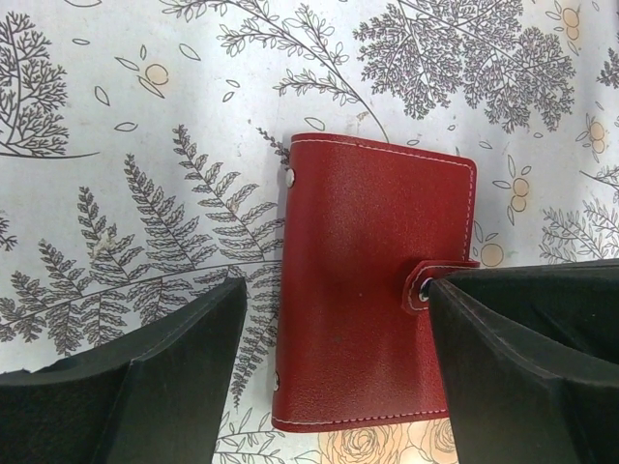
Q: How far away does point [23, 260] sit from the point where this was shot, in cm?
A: 13.7
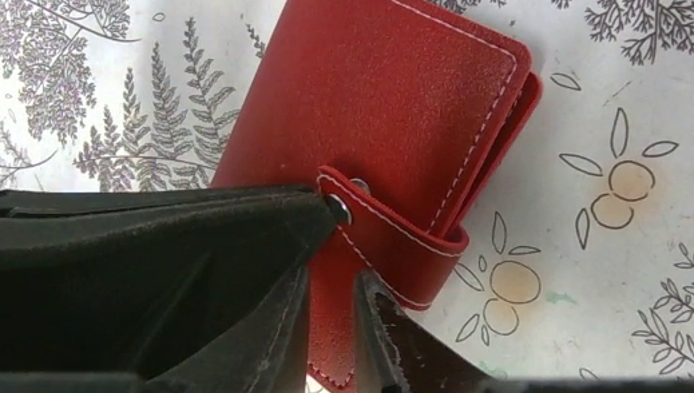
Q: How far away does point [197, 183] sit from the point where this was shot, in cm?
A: 20.7
